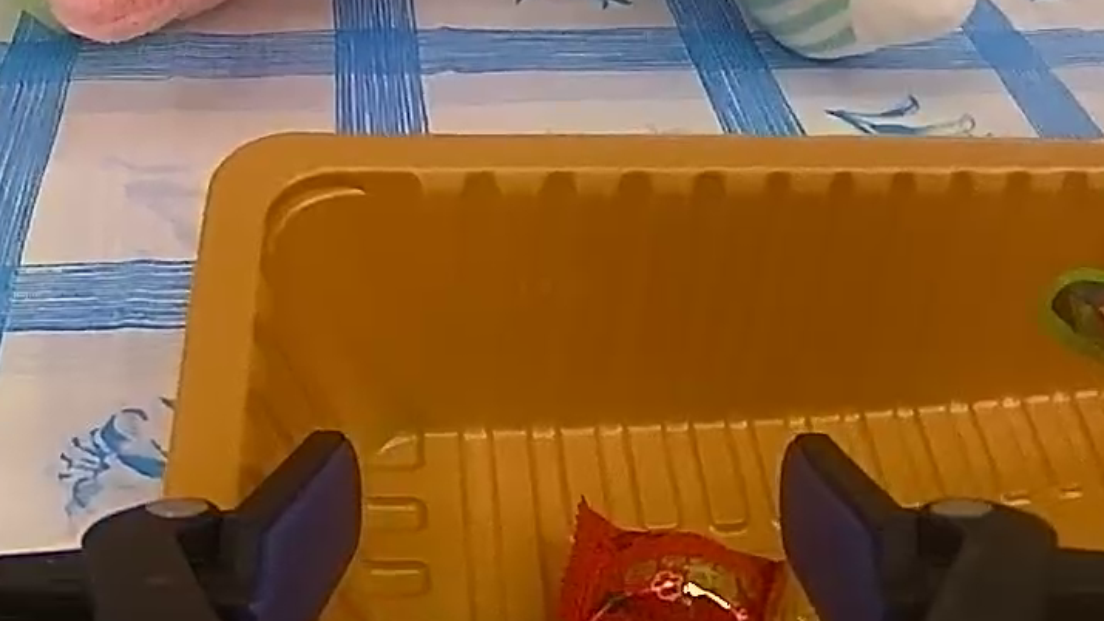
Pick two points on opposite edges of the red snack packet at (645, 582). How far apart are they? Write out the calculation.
Real size ≈ 4.1 cm
Edge pixels: (568, 564), (771, 612)
Size in the image = √((771 - 568)² + (612 - 564)²) = 209 px
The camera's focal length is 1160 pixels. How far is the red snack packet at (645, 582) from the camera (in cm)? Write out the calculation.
Depth = focal length × real size / size in the image = 1160 × 4.1 / 209 = 22.8 cm
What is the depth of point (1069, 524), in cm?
24.7
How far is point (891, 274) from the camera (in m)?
0.249
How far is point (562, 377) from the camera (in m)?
0.250
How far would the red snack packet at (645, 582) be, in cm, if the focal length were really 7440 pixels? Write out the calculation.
Depth = focal length × real size / size in the image = 7440 × 4.1 / 209 = 146.0 cm
